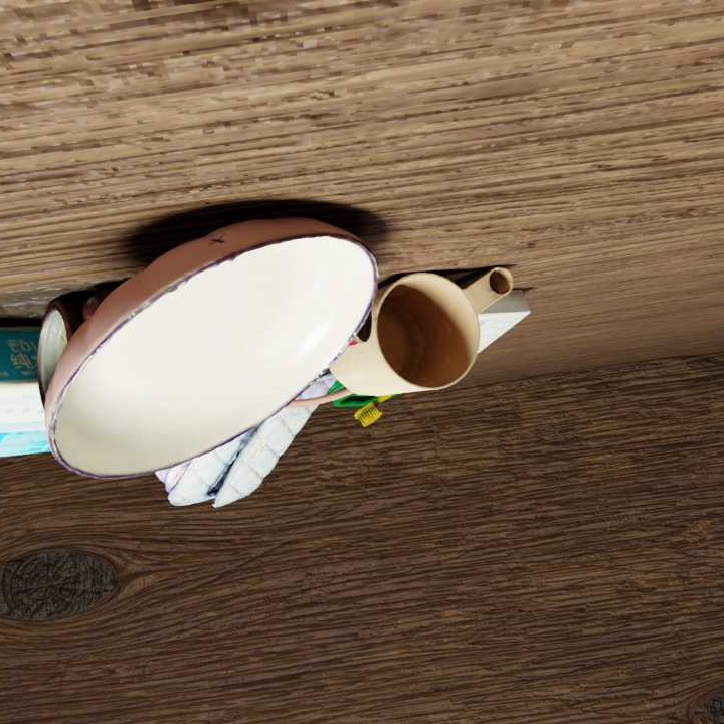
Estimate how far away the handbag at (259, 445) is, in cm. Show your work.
Opposite edges: (162, 483), (335, 382)
Physical size ≈ 19.2 cm
Size in pixels = √((335 - 162)² + (483 - 382)²) = 200 px
Focal length ≈ 920 px
Distance = focal length · physical size / size in pixels = 920 · 19.2 / 200 = 88.3 cm
